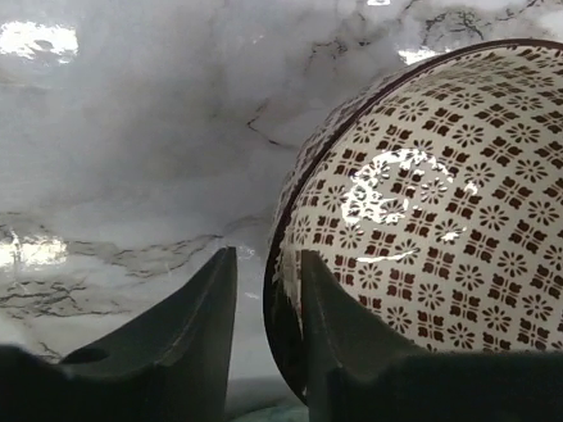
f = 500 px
Operator: Of the spot at (127, 146) and the spot at (337, 300), is the latter farther from the camera? Format: JSON
Robot: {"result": false}
Operator: Does the spot at (239, 313) or the spot at (151, 321) sit farther from the camera? Format: JSON
Robot: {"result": "spot at (239, 313)"}
Operator: Camera-to-spot at (313, 207) range? I need it in cm. Format: JSON
Robot: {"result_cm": 16.5}
Operator: Where along the depth axis is the spot at (118, 322), counting from the camera? I need it in cm. Format: JSON
Robot: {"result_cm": 17.7}
Operator: What's the camera depth reading for the spot at (153, 393)? I need it in cm. Format: JSON
Robot: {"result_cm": 6.5}
Operator: If you measured straight from the spot at (118, 322) to the spot at (151, 321) with a ruler, what would you get? I need it in cm. Format: JSON
Robot: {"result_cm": 9.4}
Operator: Could you tell me how far apart the spot at (239, 313) and the spot at (153, 393) really are? I need it in cm. Format: JSON
Robot: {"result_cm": 12.5}
